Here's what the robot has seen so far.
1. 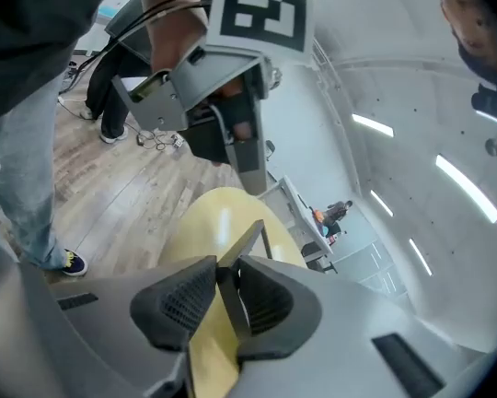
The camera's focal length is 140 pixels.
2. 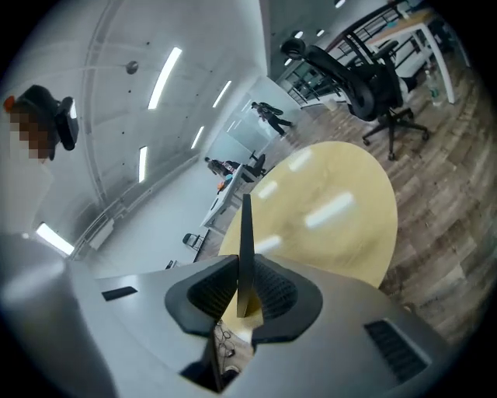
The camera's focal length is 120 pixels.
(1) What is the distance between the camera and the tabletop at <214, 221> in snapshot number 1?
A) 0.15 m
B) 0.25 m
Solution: B
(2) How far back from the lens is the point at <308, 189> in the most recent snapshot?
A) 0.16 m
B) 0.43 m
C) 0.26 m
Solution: C
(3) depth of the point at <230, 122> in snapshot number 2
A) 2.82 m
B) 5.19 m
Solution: B
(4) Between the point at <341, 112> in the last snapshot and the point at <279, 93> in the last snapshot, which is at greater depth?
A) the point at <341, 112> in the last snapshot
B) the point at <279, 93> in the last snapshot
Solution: B
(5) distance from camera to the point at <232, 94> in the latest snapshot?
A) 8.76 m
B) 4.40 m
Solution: B
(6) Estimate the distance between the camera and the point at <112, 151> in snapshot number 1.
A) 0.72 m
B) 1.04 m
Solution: A
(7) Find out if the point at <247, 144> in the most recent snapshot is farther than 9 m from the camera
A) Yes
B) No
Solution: B
